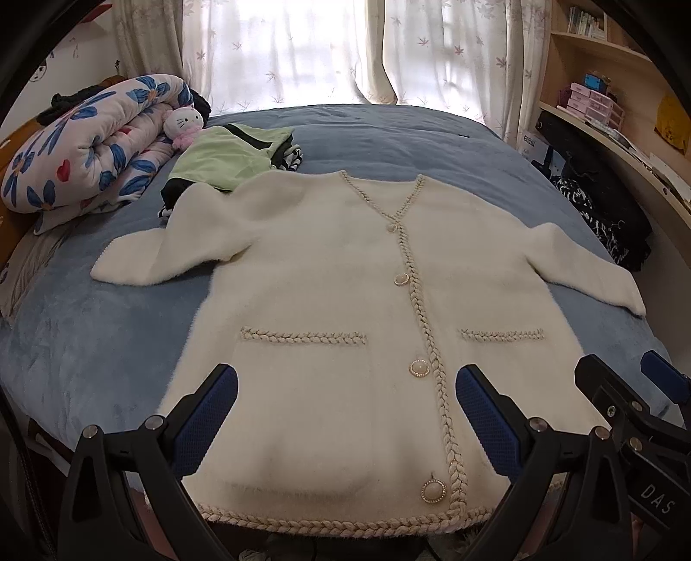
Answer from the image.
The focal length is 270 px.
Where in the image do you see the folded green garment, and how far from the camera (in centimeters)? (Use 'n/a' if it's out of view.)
(225, 156), 51 centimeters

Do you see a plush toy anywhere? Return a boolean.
true

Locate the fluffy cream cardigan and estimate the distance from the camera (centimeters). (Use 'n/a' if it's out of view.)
(328, 276), 36 centimeters

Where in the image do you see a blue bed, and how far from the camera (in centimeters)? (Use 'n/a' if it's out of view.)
(388, 133), 74 centimeters

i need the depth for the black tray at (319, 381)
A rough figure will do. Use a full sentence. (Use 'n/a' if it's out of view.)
n/a

